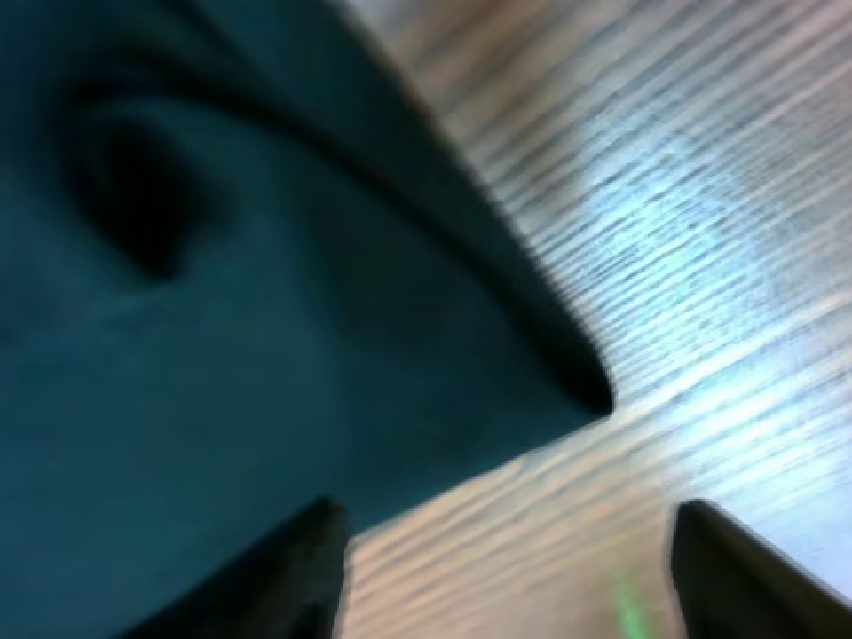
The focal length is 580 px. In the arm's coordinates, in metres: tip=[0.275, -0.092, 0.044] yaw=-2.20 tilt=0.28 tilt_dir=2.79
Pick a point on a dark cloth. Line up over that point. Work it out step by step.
Dark cloth: at (261, 331)
Going straight down, the gripper lands at: (491, 331)
Gap right in the image ≈ -0.051 m
Gap up in the image ≈ 0.002 m
Image right, in the arm's axes = (cos(yaw), sin(yaw)) = (cos(-2.20), sin(-2.20)) = (-0.589, -0.808)
Image up, in the arm's axes = (-sin(yaw), cos(yaw)) = (0.808, -0.589)
Move = gap right * image right + gap up * image up = -0.051 * (-0.589, -0.808) + 0.002 * (0.808, -0.589) = (0.032, 0.040) m
Goal = tip + move = (0.275, -0.092) + (0.032, 0.040) = (0.307, -0.052) m
Distance to move = sqrt(0.032^2 + 0.040^2) = 0.051 m
Already lined up (within 0.02 m)? 0.051 >= 0.02, so no
